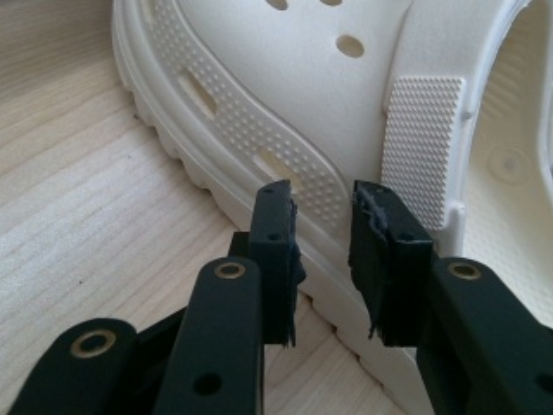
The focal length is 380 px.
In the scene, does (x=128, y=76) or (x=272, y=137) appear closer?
(x=272, y=137)

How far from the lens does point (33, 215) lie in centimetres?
12.4

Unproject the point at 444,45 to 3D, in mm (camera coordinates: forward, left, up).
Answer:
(74, -34, 33)

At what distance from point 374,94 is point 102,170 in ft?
0.330

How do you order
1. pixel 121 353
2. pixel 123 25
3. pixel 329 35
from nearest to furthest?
pixel 121 353
pixel 329 35
pixel 123 25

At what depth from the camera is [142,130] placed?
146 millimetres

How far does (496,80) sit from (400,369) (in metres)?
0.108

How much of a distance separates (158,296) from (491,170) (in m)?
0.141

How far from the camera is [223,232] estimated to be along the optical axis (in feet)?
0.474

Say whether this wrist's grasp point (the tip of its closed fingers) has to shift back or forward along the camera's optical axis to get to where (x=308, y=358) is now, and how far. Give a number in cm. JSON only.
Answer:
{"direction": "forward", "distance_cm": 2.9}

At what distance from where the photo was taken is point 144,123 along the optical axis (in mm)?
145

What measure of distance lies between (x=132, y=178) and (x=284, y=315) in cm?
9.1

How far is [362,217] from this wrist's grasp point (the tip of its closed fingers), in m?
0.032

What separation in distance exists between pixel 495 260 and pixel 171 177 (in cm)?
13.9

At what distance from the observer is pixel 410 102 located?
0.075 metres

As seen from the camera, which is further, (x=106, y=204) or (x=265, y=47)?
(x=106, y=204)

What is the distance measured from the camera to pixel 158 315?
0.127 meters

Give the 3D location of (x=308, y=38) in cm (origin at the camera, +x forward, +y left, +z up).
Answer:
(8.9, -0.8, 4.0)

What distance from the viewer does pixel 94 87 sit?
145mm

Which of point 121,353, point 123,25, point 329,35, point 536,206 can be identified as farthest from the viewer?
point 536,206

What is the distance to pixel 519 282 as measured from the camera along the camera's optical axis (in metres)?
0.152

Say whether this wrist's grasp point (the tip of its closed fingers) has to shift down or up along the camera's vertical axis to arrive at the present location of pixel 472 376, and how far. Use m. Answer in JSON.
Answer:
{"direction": "down", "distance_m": 0.018}

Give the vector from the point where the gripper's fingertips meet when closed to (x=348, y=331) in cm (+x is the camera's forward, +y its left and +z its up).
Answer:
(1.9, -1.2, -3.7)

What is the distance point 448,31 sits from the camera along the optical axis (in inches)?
2.97

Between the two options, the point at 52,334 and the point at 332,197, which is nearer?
the point at 332,197

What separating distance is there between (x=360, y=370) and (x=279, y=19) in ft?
0.420

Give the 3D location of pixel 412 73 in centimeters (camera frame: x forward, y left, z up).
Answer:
(7.5, -2.8, 2.7)
